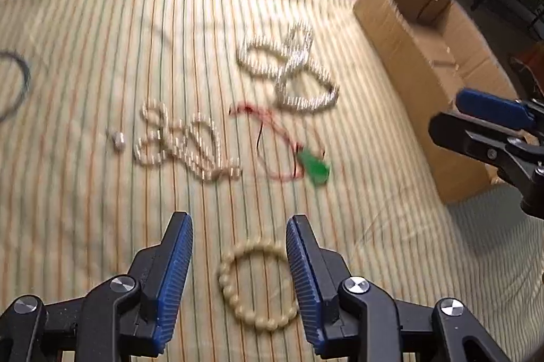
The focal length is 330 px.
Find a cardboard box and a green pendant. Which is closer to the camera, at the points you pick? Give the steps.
Cardboard box: pixel (434, 53), depth ≈ 36.7 cm
Green pendant: pixel (316, 167), depth ≈ 24.1 cm
Comparison: 24.1 < 36.7
Closer: green pendant
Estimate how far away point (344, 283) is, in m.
0.076
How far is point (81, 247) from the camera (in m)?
0.175
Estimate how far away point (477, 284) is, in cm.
23.4
